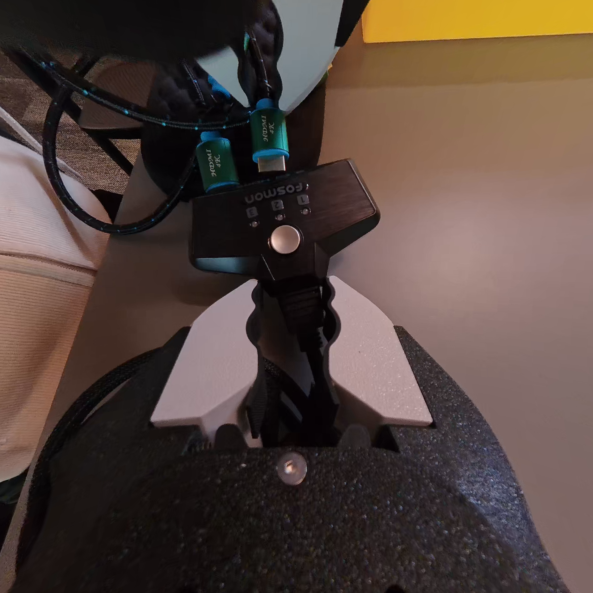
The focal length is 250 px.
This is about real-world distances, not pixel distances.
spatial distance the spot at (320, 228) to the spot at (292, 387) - 86 millimeters
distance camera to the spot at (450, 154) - 174 millimeters
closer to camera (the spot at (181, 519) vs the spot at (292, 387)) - the spot at (181, 519)
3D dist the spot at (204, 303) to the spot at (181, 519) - 124 millimeters
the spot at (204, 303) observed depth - 156 millimeters
